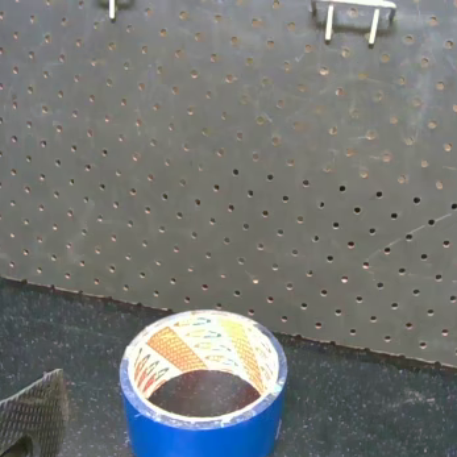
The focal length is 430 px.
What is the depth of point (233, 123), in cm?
31.3
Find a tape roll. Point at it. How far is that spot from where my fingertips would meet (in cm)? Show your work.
Where the fingertips would meet: at (272, 374), depth ≈ 9.9 cm
Tape roll: at (214, 341), depth ≈ 27.9 cm
Ahead = object depth - fingertip depth = 27.9 - 9.9 = 18.0 cm
Right of the fingertips ≈ -3.7 cm
Down from the fingertips ≈ 3.4 cm
Straight-line distance = √(ahead² + right² + down²) = √(18.0² + (-3.7)² + 3.4²) = 18.7 cm
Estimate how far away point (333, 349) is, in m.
0.330
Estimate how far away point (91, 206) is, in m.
0.345
